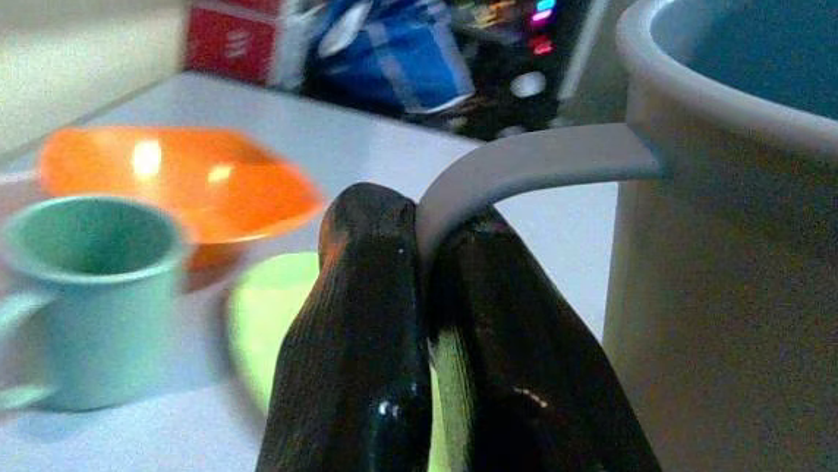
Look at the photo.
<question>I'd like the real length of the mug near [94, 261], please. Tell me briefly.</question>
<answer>Probably 10.4 cm.</answer>
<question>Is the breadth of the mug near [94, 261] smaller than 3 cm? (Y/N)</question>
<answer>N.</answer>
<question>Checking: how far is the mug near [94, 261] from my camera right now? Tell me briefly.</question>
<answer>Roughly 31.2 cm from the viewpoint.</answer>
